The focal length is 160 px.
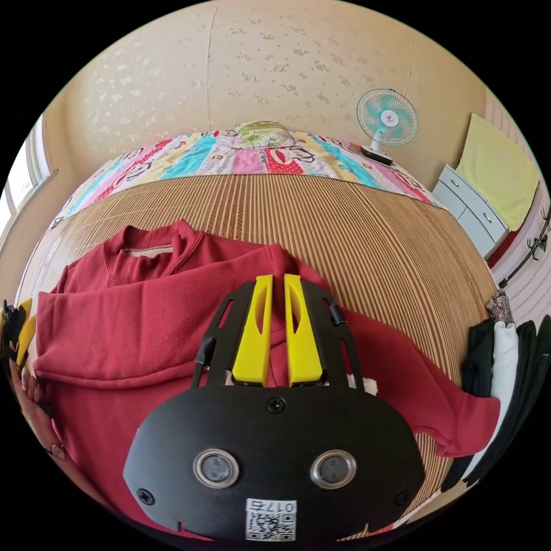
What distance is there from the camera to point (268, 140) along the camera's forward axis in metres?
0.598

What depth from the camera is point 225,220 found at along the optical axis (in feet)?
0.961

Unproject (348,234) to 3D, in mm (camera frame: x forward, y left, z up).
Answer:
(302, -146, 95)

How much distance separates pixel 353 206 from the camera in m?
0.370

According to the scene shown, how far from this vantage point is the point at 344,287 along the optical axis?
0.236 m

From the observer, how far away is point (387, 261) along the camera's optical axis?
0.276 m

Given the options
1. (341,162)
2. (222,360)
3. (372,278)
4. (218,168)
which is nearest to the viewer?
(222,360)

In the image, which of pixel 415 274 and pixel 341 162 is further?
pixel 341 162

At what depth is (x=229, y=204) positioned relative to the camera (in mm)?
325

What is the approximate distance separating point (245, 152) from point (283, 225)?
0.544 metres

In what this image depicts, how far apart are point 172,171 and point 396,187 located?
907 mm

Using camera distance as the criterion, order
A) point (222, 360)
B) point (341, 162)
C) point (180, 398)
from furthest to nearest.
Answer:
point (341, 162)
point (222, 360)
point (180, 398)

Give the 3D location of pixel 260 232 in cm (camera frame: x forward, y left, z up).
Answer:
(28.2, 2.8, 8.7)

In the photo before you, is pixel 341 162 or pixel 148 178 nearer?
pixel 148 178

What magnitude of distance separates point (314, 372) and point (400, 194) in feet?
2.499

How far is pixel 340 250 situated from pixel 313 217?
97mm

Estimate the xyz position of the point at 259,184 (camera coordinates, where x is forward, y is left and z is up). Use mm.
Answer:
(382, 44, 255)

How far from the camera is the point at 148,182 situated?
37.6 cm

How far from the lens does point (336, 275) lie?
246 mm

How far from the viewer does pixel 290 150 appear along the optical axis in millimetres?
595

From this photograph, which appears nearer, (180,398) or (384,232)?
(180,398)

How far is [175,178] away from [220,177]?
15.4cm

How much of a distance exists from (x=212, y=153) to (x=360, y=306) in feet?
2.593
